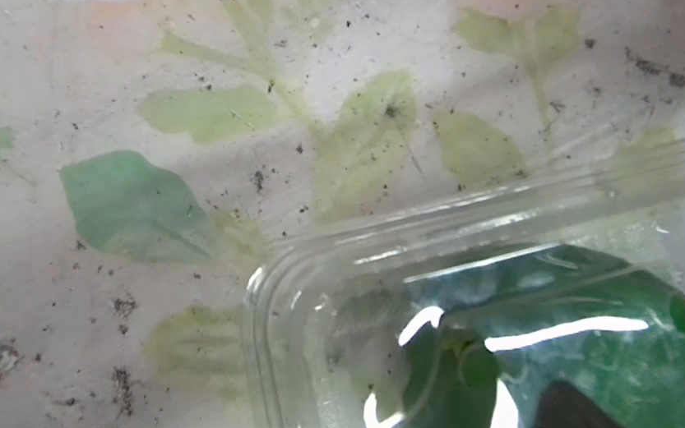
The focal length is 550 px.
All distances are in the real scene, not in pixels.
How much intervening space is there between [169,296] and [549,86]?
0.485 ft

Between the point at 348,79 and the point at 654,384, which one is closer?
the point at 654,384

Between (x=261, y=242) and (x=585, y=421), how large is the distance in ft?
0.343

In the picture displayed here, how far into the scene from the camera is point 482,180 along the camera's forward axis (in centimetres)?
19.7

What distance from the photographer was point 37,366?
159 millimetres

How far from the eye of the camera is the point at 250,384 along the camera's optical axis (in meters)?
0.174

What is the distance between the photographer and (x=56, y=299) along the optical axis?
0.161 meters

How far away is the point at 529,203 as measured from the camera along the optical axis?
0.657 feet

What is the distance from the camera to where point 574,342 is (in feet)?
0.458

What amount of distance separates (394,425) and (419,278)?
0.135ft

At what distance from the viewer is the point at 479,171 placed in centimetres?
19.7

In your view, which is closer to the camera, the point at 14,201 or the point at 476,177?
the point at 14,201

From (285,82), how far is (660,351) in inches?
4.73

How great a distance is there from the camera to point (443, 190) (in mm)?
193

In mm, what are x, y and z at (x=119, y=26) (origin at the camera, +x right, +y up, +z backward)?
(-74, 58, -170)

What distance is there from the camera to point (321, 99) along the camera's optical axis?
7.28 inches

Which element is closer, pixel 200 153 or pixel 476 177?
pixel 200 153

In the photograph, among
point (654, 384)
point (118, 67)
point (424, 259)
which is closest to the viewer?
point (654, 384)

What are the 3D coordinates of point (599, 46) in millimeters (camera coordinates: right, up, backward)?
(94, 60, -212)

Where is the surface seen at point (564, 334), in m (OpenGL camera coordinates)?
(0.049, -0.024, -0.140)

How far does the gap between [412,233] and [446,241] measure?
1.2 cm

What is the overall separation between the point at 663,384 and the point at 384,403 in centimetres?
7.4

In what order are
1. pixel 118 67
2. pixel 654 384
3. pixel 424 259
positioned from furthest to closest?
pixel 424 259 > pixel 118 67 > pixel 654 384
